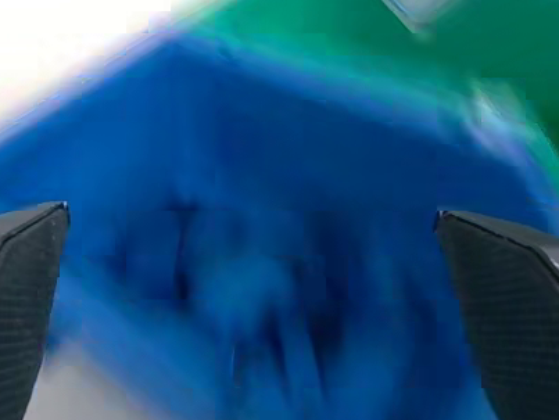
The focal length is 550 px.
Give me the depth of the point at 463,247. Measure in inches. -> 3.8 inches
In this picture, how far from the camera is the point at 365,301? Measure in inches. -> 8.4 inches
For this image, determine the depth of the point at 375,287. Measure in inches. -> 8.5 inches
